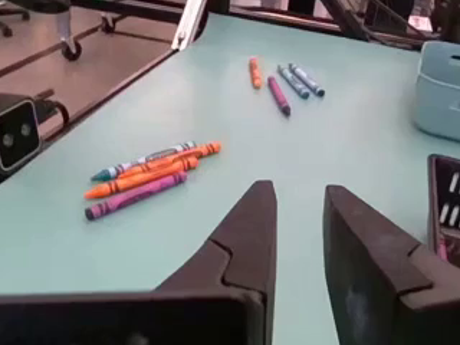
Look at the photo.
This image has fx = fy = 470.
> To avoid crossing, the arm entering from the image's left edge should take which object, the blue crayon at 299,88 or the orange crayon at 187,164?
the orange crayon
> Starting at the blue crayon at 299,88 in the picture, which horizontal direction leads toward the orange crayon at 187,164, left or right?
left
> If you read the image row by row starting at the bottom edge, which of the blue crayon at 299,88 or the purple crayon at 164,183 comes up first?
the purple crayon
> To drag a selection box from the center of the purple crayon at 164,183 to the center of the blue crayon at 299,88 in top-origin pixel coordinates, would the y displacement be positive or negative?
negative
